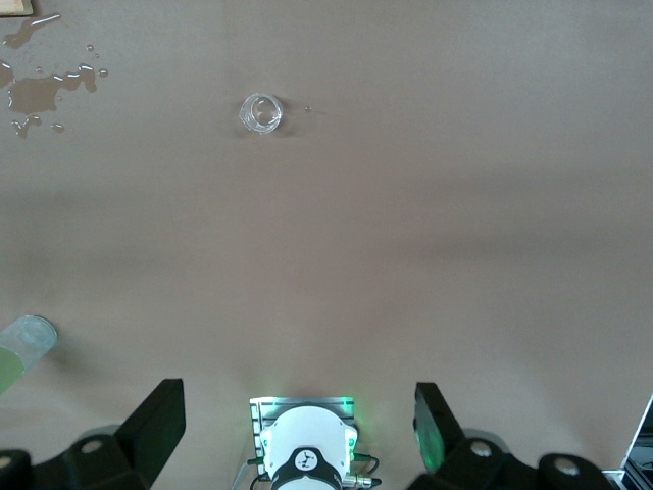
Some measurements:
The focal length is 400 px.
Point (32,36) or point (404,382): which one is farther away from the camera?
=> point (404,382)
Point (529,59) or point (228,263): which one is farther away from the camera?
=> point (228,263)
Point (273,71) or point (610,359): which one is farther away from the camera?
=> point (610,359)
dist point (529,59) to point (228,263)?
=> 52.6 centimeters
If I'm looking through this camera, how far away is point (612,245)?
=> 63.6 centimeters
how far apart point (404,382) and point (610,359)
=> 38.5 centimeters
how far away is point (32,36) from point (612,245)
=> 89.6 centimeters
